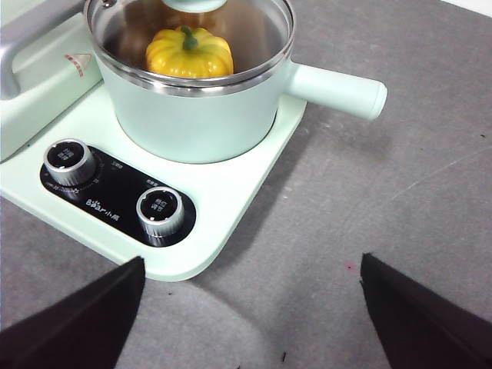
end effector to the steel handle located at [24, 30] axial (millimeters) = 184
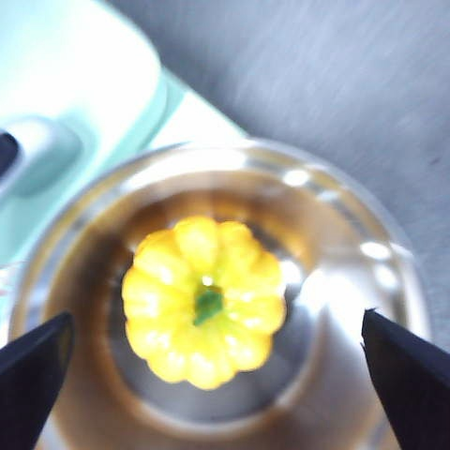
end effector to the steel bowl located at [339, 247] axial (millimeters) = 50
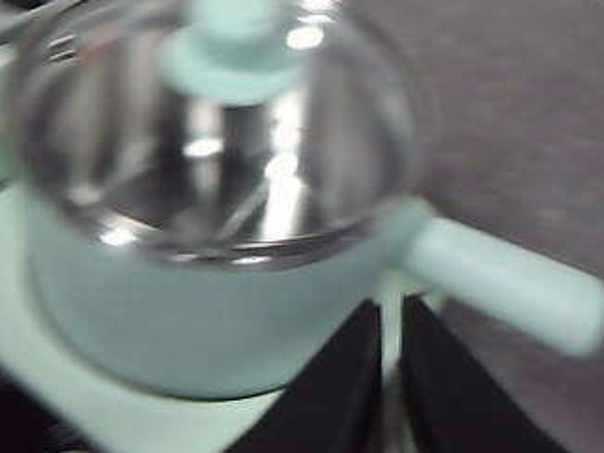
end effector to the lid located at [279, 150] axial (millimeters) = 228
